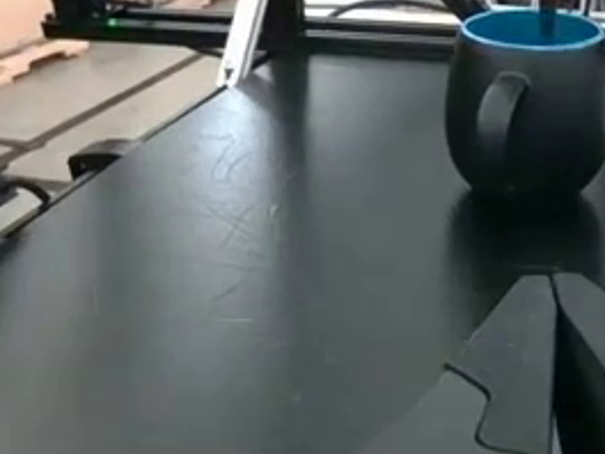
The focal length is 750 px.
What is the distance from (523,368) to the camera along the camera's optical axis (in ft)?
0.235

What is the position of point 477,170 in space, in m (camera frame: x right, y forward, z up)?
(0.102, 0.423, 0.033)

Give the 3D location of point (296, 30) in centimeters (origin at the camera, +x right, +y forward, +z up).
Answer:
(-0.4, 77.8, 20.4)

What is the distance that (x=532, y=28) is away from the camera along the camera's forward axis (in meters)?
0.436

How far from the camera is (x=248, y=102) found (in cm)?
65.4

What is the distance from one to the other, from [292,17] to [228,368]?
0.498 m

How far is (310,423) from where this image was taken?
1.046 ft

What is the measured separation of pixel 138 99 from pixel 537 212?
3030 mm

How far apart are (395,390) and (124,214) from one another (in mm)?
240

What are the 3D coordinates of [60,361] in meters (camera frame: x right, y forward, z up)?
(-0.107, 0.376, -0.060)

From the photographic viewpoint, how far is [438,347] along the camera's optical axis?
348 millimetres

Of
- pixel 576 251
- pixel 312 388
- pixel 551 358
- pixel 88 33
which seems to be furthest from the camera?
pixel 88 33

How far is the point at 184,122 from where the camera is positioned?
623mm

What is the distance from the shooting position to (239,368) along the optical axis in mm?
355

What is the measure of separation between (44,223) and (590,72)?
34.0 cm

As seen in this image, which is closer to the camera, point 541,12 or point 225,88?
point 541,12

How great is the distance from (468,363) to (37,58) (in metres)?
3.838

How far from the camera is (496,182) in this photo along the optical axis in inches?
16.61

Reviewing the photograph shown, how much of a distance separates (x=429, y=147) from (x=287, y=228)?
144 millimetres

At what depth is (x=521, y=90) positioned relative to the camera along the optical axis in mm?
384

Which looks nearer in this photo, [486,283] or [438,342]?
[438,342]

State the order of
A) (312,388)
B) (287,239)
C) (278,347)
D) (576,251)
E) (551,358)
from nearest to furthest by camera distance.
(551,358) → (312,388) → (278,347) → (576,251) → (287,239)

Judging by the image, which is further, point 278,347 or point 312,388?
point 278,347
